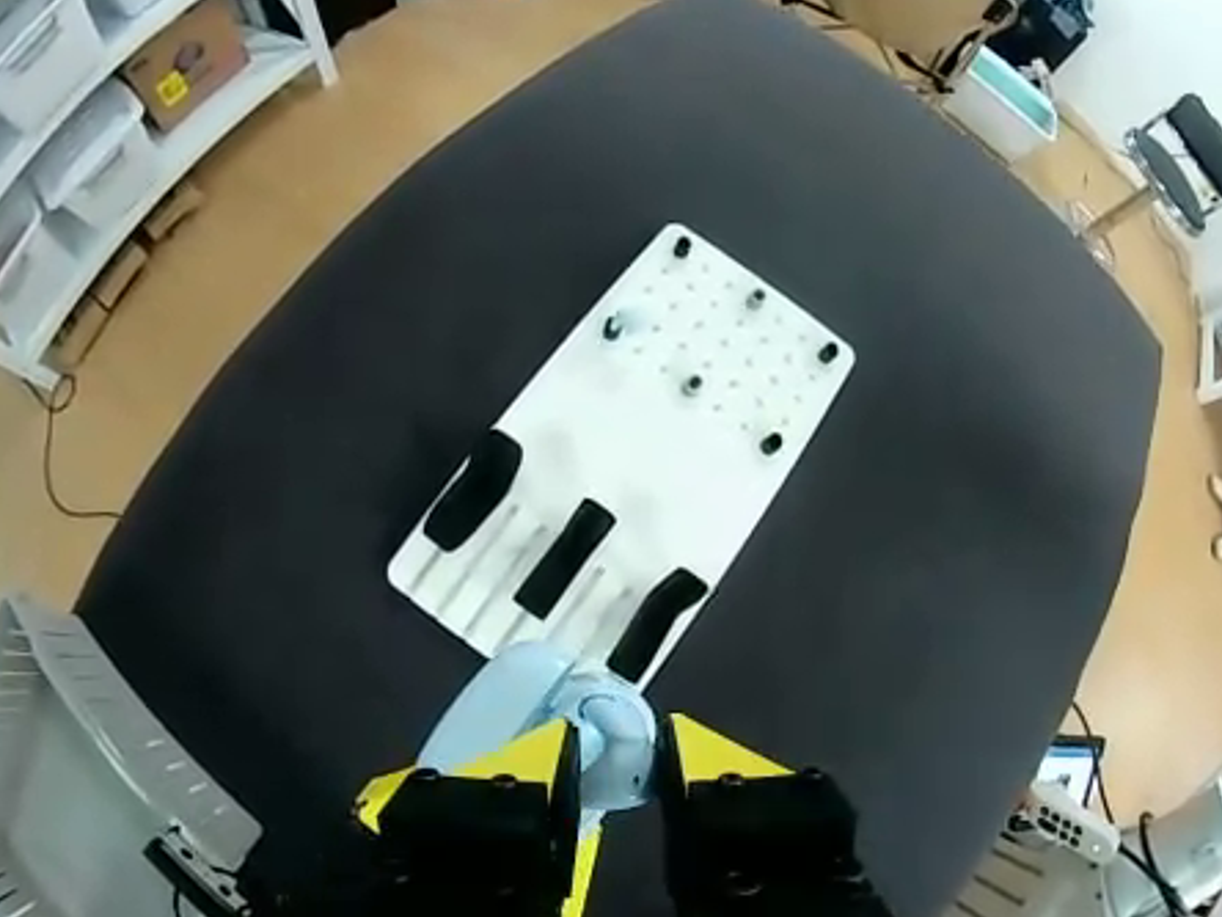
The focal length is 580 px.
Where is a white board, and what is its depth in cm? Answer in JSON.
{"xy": [678, 422], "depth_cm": 34.7}
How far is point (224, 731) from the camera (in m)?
0.285
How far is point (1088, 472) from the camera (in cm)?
40.7
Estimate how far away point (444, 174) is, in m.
0.358
